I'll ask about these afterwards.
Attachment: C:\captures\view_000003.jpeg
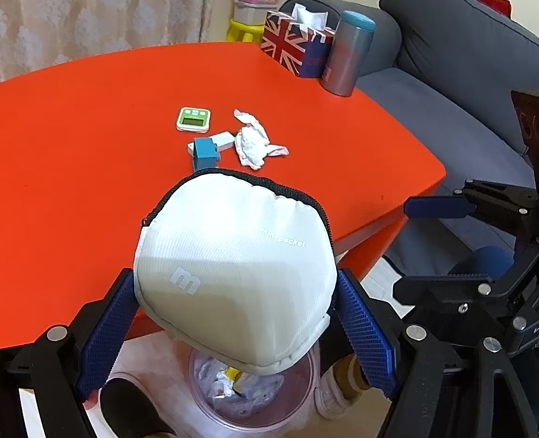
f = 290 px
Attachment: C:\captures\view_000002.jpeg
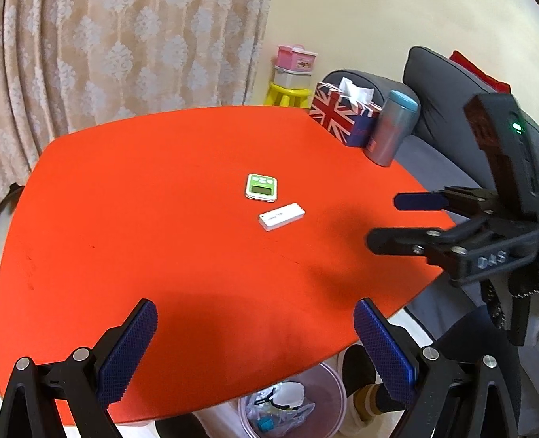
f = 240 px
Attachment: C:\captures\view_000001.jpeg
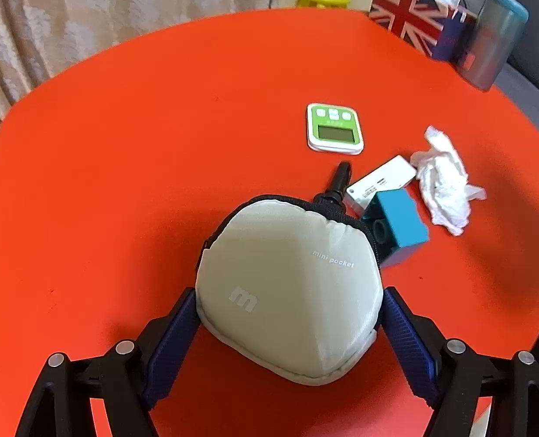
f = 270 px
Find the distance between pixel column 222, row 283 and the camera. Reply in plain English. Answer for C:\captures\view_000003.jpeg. It's roughly 0.107 metres from the lens.
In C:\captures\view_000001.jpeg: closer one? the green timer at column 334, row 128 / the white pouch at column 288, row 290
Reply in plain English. Looks like the white pouch.
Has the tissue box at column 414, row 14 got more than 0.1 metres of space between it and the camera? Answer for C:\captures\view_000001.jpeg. yes
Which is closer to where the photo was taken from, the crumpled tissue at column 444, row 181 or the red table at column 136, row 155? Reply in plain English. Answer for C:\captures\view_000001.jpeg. Closer: the crumpled tissue
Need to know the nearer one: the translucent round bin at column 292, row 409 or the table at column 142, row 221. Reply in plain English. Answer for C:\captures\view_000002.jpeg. The table, by the look of it.
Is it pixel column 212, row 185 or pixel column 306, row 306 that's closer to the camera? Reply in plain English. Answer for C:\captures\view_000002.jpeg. Looks like pixel column 306, row 306.
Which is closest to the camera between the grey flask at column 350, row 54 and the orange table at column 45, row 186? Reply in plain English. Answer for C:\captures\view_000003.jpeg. The orange table is closer to the camera.
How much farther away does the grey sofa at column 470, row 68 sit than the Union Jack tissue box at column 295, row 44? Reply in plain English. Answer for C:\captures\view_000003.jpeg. It's 0.267 metres deeper.
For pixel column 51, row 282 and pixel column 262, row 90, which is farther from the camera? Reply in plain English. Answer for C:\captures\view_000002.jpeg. I think pixel column 262, row 90.
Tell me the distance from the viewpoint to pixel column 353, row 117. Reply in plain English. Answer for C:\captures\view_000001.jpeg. About 0.189 metres.
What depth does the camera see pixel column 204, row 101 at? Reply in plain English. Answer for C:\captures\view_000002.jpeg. Around 1.211 metres.
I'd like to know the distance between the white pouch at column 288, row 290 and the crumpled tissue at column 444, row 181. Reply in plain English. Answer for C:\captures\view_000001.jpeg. Approximately 0.122 metres.
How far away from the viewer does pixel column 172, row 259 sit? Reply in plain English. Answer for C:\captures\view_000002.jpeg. About 0.226 metres from the camera.
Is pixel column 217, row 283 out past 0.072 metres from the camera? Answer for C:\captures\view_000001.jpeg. yes
